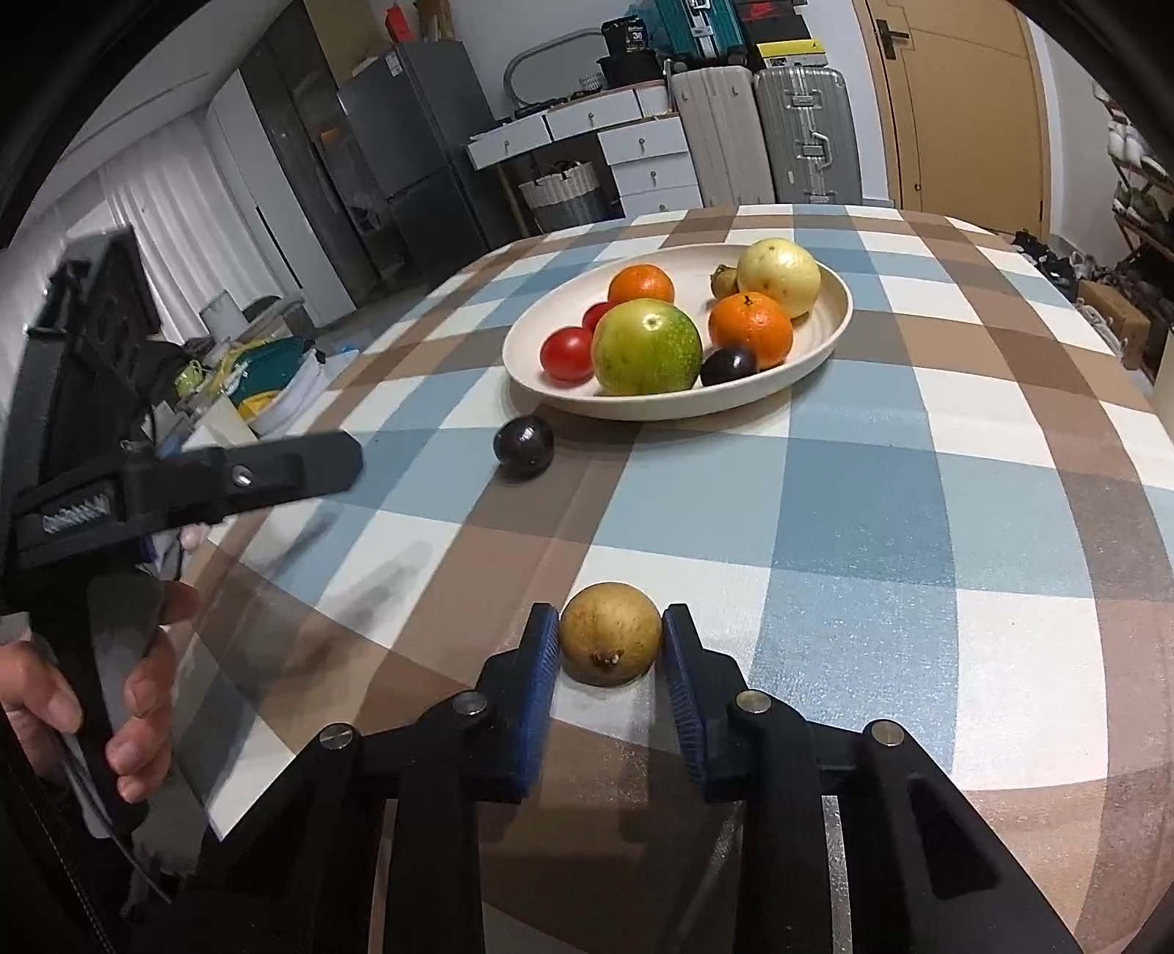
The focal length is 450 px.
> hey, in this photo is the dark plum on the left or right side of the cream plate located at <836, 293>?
left
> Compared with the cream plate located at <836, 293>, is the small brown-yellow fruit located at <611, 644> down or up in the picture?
down
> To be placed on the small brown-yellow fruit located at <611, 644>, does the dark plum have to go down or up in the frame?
down
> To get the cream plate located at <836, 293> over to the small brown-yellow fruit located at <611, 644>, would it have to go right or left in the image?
left
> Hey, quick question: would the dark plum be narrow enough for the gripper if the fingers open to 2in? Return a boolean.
true
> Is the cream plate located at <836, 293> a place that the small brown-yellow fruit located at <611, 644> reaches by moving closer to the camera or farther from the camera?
farther
